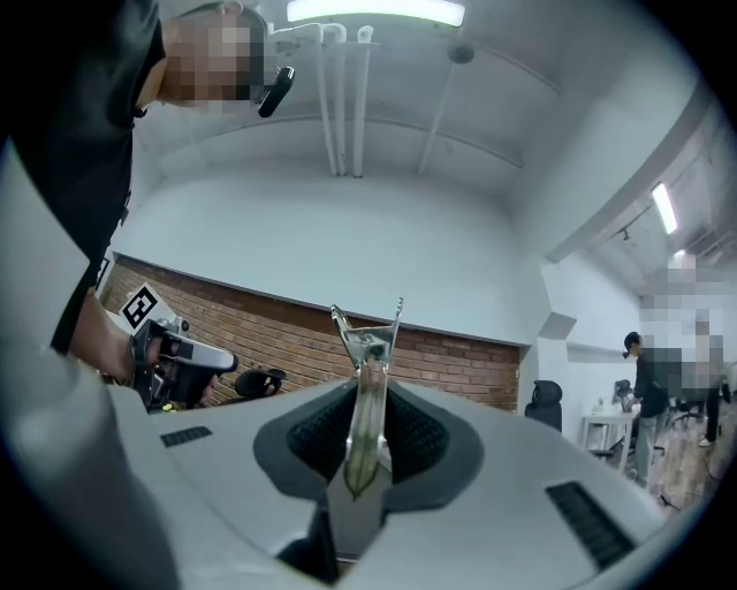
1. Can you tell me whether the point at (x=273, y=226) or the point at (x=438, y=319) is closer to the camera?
point at (x=438, y=319)
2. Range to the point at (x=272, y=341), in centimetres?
106.7
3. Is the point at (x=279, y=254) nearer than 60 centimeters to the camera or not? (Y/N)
N
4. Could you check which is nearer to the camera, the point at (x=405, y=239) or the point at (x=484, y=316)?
point at (x=484, y=316)
